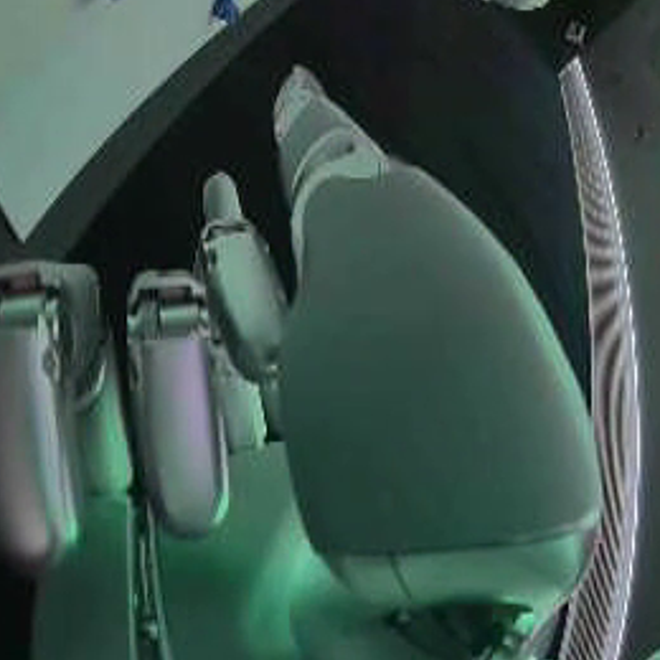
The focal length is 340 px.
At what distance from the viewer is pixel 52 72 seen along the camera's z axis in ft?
0.392

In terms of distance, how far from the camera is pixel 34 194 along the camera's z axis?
0.169m

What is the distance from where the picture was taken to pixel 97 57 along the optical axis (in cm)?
14.8

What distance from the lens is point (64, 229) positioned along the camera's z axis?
253 mm

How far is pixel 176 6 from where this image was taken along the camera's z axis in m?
0.190

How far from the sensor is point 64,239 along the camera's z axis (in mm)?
262

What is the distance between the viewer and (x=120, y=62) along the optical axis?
6.87 inches

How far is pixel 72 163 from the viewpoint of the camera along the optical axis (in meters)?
0.196
